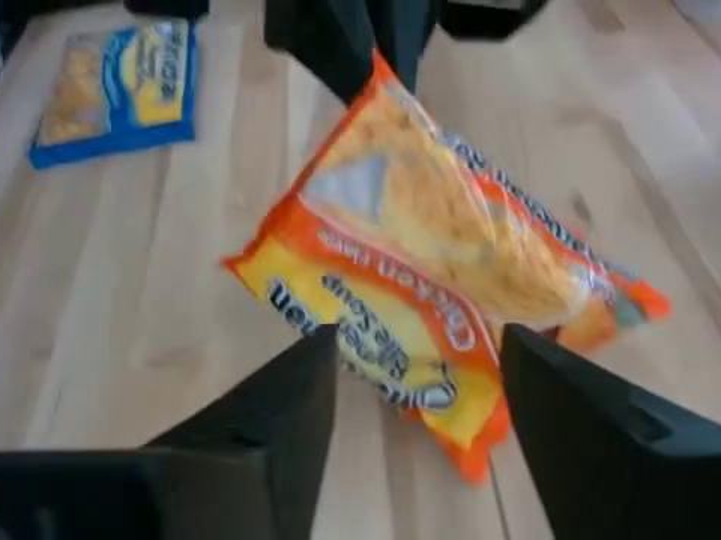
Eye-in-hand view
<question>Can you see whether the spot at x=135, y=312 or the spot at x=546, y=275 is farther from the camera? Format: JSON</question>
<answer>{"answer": "spot at x=135, y=312"}</answer>
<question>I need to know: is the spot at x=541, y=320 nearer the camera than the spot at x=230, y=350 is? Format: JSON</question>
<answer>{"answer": true}</answer>
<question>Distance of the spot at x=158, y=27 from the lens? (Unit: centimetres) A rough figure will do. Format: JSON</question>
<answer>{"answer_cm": 41}</answer>
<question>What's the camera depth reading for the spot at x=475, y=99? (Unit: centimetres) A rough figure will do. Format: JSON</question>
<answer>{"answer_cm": 34}</answer>
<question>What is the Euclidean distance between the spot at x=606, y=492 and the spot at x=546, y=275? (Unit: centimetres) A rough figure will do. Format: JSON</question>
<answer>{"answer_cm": 9}</answer>
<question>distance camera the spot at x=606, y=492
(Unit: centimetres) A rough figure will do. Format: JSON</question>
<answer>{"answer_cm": 7}</answer>
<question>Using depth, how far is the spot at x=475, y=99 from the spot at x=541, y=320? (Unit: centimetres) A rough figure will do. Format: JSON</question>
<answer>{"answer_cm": 24}</answer>
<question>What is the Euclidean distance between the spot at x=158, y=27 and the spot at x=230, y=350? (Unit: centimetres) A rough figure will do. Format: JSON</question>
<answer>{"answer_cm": 30}</answer>
